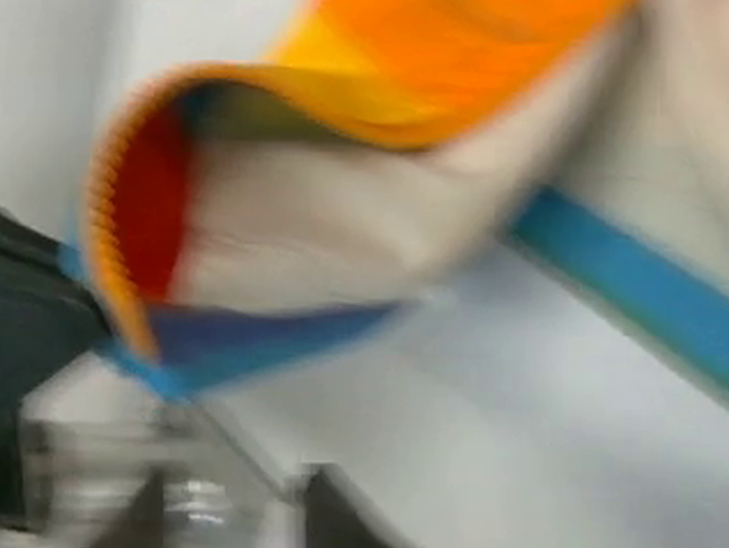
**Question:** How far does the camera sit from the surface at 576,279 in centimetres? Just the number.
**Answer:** 27.6

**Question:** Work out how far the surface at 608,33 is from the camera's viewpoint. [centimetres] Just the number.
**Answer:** 26.4

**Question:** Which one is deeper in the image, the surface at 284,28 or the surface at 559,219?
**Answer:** surface at 284,28

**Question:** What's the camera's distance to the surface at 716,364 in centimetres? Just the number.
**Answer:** 23.6

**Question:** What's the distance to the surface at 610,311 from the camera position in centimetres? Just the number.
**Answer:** 26.5

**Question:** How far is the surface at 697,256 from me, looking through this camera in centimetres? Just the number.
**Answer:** 24.3

